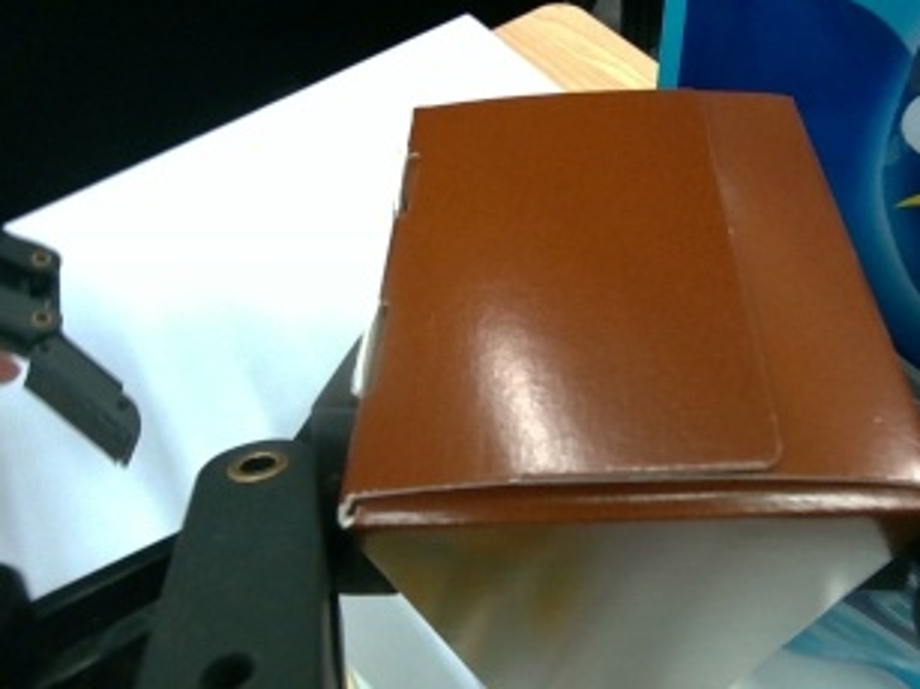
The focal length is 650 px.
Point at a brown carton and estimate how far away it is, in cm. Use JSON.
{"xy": [609, 313], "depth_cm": 7.9}
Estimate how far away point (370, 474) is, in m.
0.07
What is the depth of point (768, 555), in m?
0.07
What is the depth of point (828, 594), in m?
0.08
